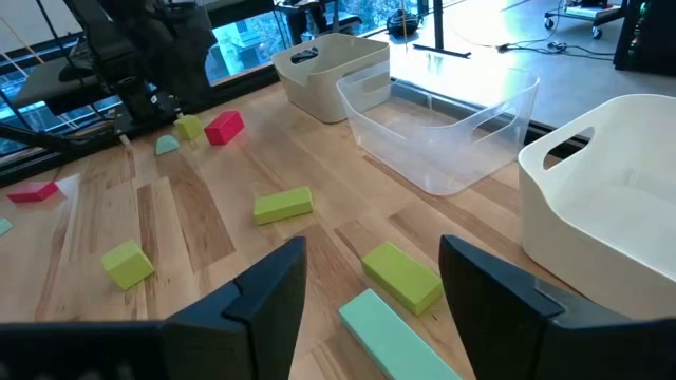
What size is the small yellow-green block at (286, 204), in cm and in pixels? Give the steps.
Physical size ≈ 6.2 cm
Opposite edges: (254, 213), (311, 198)
Size in pixels = √((311 - 254)² + (213 - 198)²) = 59 px
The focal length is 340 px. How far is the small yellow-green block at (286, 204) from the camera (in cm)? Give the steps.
Distance from the camera = focal length · physical size / size in pixels = 340 · 6.2 / 59 = 35.7 cm
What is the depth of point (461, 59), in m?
0.46
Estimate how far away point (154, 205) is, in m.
0.44
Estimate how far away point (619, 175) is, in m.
0.29
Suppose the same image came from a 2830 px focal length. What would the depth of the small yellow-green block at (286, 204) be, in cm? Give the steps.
Distance from the camera = focal length · physical size / size in pixels = 2830 · 6.2 / 59 = 297.4 cm
